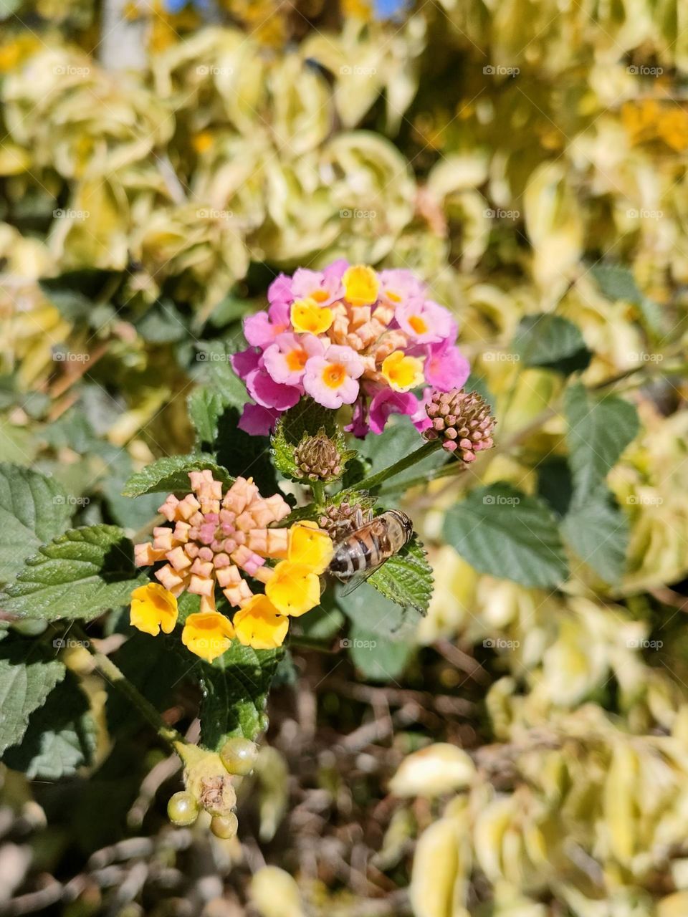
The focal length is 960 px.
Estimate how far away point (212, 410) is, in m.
0.171
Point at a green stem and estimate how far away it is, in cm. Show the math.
Location: (134, 696)
Opposite edges: (72, 628), (183, 759)
Span in pixels = √((183 - 72)² + (759 - 628)²) = 172 px
Actual span ≈ 2.7 cm
Depth = focal length × actual span / span in pixels = 960 × 2.7 / 172 = 15.1 cm
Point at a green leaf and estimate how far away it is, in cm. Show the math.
Location: (508, 536)
Opposite edges: (453, 506), (567, 569)
Span in pixels = √((567 - 453)² + (569 - 506)²) = 130 px
Actual span ≈ 2.7 cm
Depth = focal length × actual span / span in pixels = 960 × 2.7 / 130 = 19.9 cm
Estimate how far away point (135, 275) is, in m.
0.265
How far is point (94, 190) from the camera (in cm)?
26.4
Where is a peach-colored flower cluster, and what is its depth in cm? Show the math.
Location: (221, 564)
Opposite edges: (133, 592), (331, 544)
Span in pixels = √((331 - 133)² + (592 - 544)²) = 204 px
Actual span ≈ 2.9 cm
Depth = focal length × actual span / span in pixels = 960 × 2.9 / 204 = 13.6 cm
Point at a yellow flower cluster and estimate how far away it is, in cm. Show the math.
Location: (252, 612)
Opposite edges: (144, 632), (331, 557)
Span in pixels = √((331 - 144)² + (632 - 557)²) = 201 px
Actual span ≈ 2.8 cm
Depth = focal length × actual span / span in pixels = 960 × 2.8 / 201 = 13.4 cm
